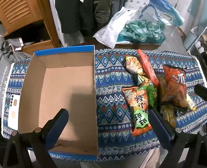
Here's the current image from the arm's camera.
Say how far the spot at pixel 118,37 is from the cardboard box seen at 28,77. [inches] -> About 17.7 in apart.
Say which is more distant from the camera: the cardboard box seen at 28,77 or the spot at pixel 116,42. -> The spot at pixel 116,42 is farther.
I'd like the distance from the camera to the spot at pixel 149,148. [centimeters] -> I'd estimate 24.3 cm.
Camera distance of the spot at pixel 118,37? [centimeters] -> Close to 46.4 cm.
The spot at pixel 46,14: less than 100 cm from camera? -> yep
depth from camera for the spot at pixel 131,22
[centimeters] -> Maybe 44.0 cm.
